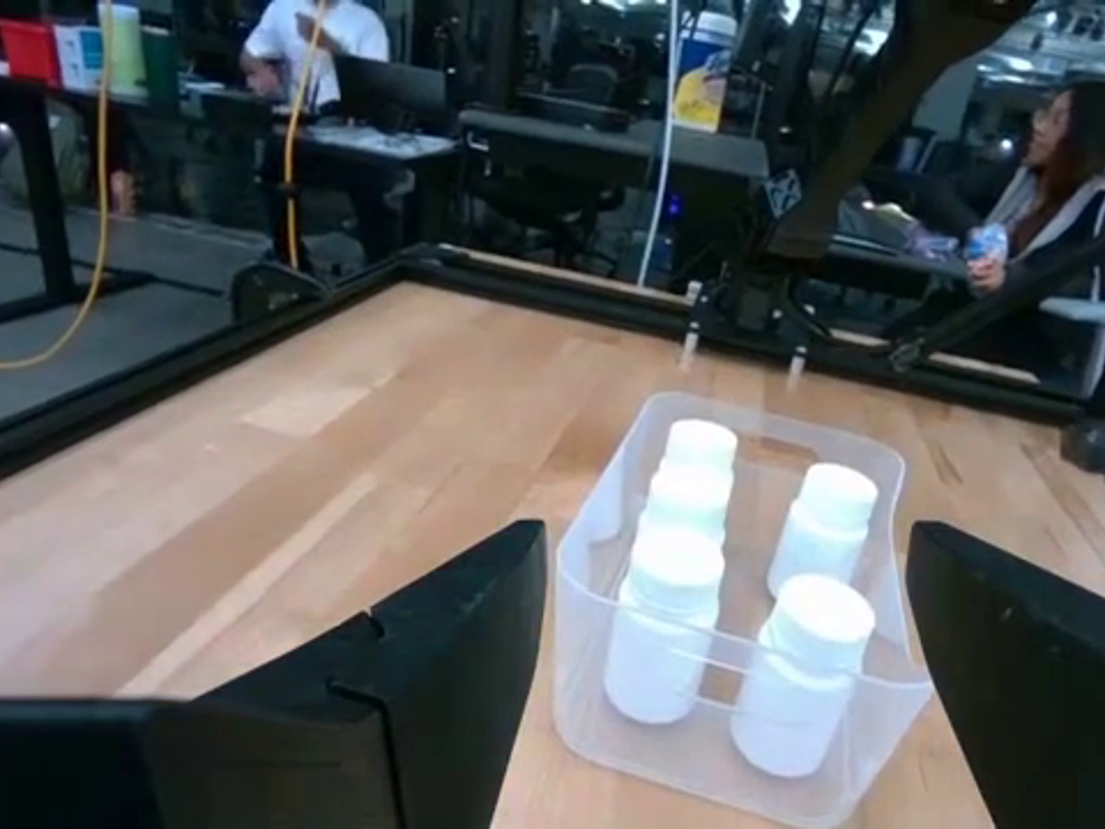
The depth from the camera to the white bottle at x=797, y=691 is 0.246m.
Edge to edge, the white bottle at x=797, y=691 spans 0.033m.
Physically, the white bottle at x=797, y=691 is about 0.071m in length.
